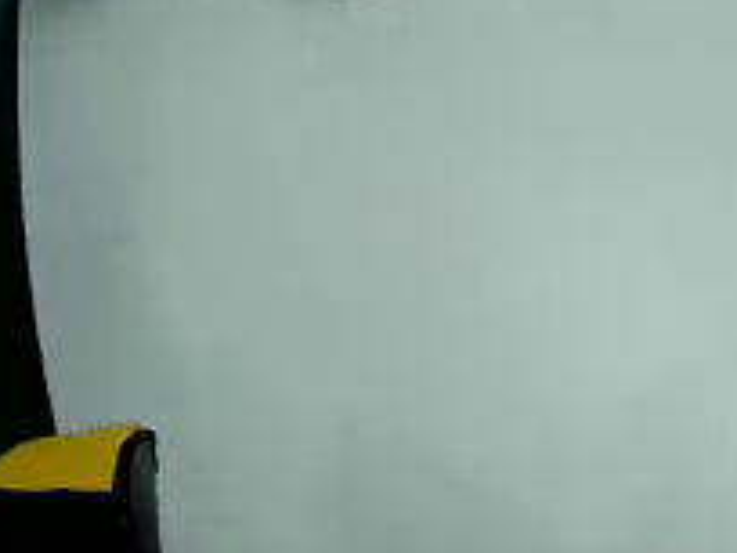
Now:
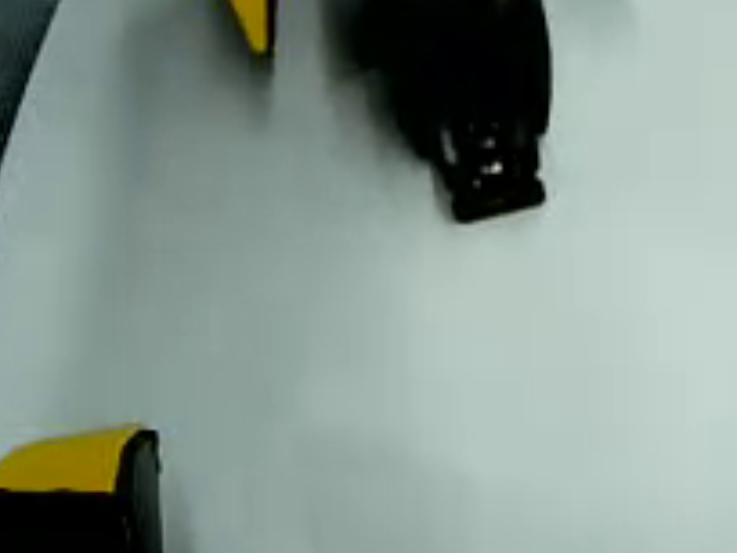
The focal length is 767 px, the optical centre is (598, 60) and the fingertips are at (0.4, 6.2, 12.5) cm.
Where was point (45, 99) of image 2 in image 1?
[35, 96]
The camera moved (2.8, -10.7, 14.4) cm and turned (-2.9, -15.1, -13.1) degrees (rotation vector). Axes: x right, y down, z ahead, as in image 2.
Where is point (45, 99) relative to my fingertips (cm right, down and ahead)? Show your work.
Same point in image 1: (35, 96)
Lens distortion: noticeable, but triangulation still works here
Corrected for the turn = (35, 96) rotated by (2.9, 15.1, 13.1) degrees = (308, -35)
Disparity in x = 308 - 45 = 263 px
Pixels from centre = 308 - 598 = -290 px
Depth = (focal length × move right - pixels from centre × move ahead) / disparity = (767 × 2.8 - (-290) × 14.4) / 263 = (2147.6 - (-4176)) / 263 = 6323.6 / 263 = 24.0 cm
Right of the camera ≈ -21.4 cm
Down from the camera ≈ 1.5 cm
From the fingertips = (right, down, depth) - fingertips = (-21.4, 1.5, 24.0) - (0.4, 6.2, 12.5) = (-21.8, -4.7, 11.5) cm
Between the fingers? no
